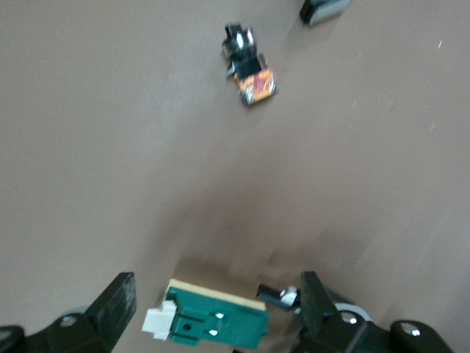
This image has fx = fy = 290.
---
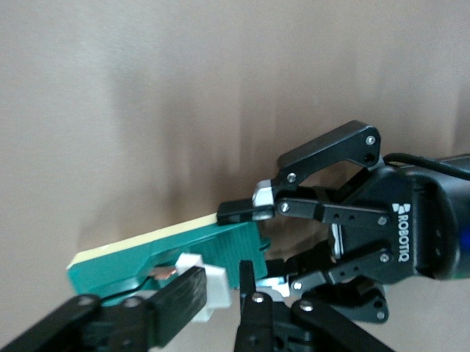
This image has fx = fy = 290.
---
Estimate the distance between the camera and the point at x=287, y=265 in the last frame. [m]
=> That's 0.197 metres.
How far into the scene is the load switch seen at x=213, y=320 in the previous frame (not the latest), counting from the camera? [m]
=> Roughly 0.310 metres from the viewpoint.
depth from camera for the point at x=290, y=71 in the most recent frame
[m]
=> About 0.184 metres.
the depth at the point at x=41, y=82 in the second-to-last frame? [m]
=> The camera is 0.283 metres from the point at x=41, y=82 in the second-to-last frame.
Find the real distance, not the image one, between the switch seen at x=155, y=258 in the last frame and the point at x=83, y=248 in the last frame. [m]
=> Roughly 0.058 metres.
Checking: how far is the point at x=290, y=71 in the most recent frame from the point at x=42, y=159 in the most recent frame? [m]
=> Close to 0.163 metres.
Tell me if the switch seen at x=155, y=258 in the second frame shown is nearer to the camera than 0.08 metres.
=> no
